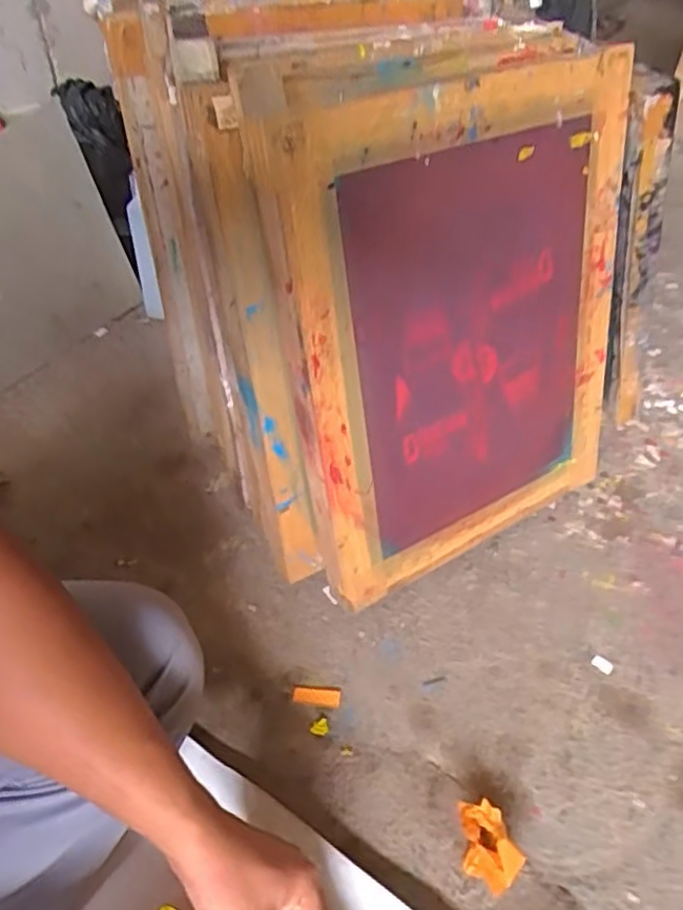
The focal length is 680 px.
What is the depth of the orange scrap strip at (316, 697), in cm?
66.0
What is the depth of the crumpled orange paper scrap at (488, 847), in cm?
56.5
